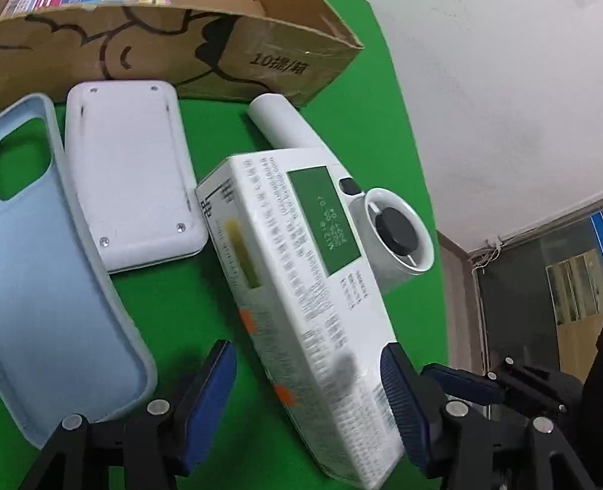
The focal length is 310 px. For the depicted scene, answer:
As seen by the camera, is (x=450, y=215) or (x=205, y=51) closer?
(x=205, y=51)

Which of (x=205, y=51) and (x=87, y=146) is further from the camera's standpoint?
(x=205, y=51)

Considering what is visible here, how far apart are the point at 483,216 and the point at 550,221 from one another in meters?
0.47

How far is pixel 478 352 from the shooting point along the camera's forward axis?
1505mm

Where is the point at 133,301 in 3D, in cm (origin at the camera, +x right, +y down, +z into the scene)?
(-7.7, 2.5, 12.5)

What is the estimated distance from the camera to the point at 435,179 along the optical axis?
126.1 cm

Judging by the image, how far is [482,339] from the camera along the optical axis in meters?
1.53

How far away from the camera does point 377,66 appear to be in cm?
41.9

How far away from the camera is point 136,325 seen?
0.12 meters

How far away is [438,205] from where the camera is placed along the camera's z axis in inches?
55.42

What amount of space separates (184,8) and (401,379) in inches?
6.99

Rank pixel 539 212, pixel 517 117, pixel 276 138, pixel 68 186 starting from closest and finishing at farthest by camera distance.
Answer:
1. pixel 68 186
2. pixel 276 138
3. pixel 517 117
4. pixel 539 212

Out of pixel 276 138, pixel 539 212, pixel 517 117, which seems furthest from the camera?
pixel 539 212

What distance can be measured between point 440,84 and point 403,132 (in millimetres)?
720

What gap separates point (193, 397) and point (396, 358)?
0.07 meters

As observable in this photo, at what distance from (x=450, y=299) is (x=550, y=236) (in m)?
0.74

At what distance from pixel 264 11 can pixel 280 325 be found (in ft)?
1.02

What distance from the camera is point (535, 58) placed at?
65.6 cm

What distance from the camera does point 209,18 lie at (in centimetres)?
11.9

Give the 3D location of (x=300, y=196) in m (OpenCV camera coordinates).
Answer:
(-0.001, -0.021, 0.134)

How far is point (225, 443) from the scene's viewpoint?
12.4 cm

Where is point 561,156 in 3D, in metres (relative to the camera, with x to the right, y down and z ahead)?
(1.144, -0.415, 0.964)

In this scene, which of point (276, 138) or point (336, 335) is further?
point (276, 138)
